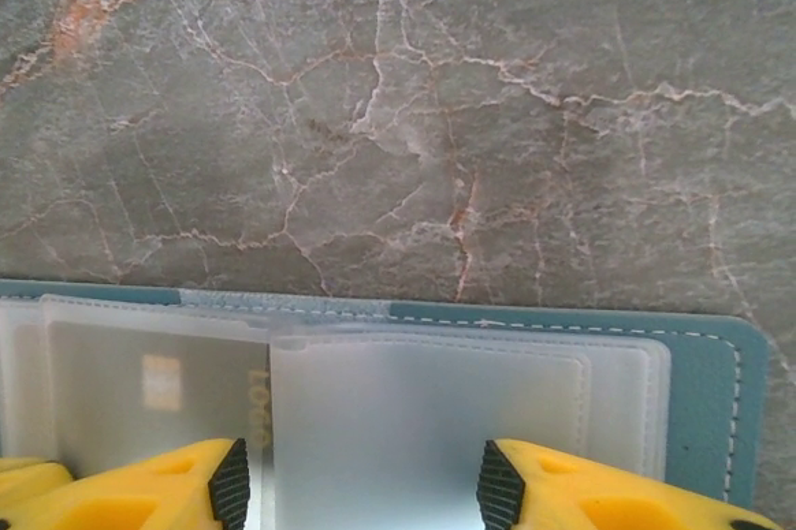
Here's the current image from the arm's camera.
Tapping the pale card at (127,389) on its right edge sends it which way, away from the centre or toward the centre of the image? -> Away from the centre
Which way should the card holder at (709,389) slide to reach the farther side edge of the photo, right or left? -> Left
